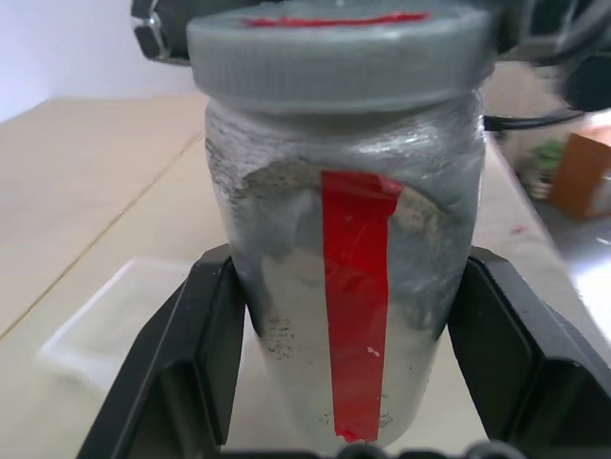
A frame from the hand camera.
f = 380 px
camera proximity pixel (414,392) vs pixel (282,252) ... pixel (282,252)
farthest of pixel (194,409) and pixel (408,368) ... pixel (408,368)
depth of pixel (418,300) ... 71 mm
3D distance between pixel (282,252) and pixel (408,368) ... 44 mm
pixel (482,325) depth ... 74 mm
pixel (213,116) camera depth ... 64 mm
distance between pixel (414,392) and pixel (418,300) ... 38 mm
